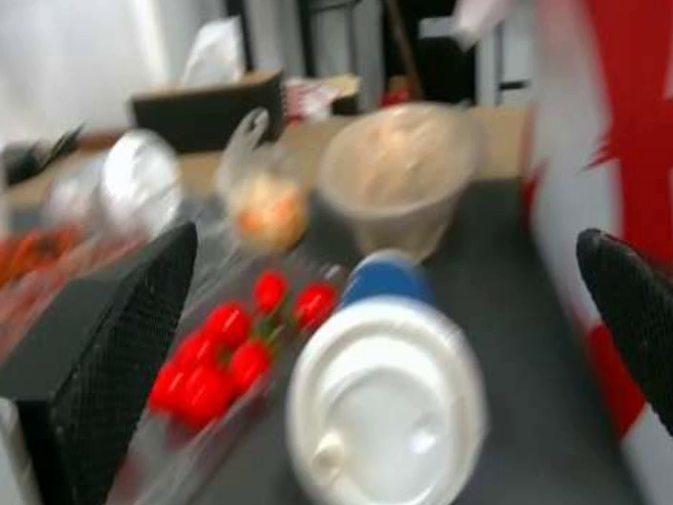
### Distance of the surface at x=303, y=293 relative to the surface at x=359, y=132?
18.8 centimetres

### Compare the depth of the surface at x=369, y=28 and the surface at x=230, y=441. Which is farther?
the surface at x=369, y=28

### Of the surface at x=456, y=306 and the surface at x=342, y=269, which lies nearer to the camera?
the surface at x=456, y=306

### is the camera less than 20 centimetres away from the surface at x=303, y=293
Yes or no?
no

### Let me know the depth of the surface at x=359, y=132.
49.2 centimetres

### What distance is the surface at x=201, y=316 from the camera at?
37.6 centimetres

